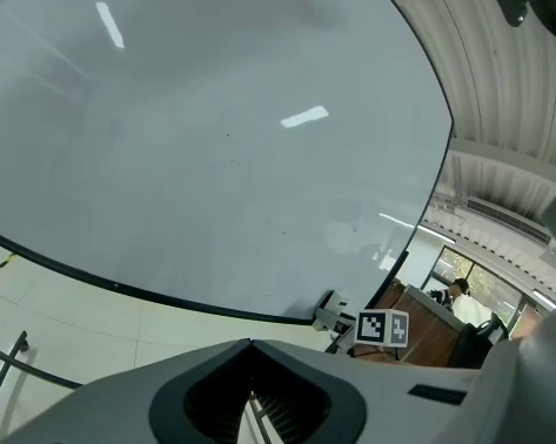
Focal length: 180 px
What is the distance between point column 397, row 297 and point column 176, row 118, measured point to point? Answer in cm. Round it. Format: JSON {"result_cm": 197}
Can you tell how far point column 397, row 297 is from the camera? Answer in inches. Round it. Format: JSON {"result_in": 57}
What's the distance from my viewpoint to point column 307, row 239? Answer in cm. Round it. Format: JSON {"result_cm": 34}
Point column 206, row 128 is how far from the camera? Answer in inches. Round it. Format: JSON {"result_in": 8}
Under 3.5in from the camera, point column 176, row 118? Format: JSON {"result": false}
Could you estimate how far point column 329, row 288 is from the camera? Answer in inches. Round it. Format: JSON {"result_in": 17}
